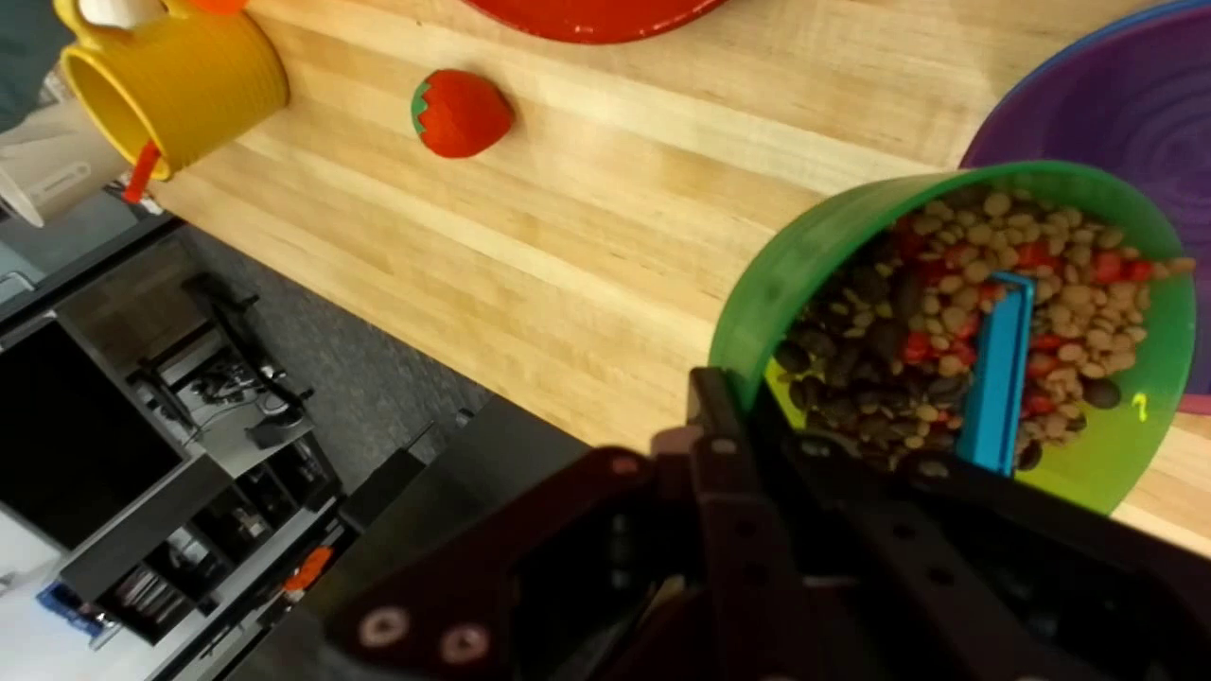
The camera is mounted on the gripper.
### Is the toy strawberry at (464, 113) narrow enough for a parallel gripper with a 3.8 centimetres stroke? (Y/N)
N

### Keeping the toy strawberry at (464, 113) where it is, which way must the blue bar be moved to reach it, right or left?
left

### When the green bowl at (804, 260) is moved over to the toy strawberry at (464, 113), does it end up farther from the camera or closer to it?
farther

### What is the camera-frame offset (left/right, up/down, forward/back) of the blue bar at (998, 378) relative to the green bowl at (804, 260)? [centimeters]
5.3 centimetres right, 2.7 centimetres down, 1.8 centimetres forward

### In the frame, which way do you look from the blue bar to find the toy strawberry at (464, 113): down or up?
up

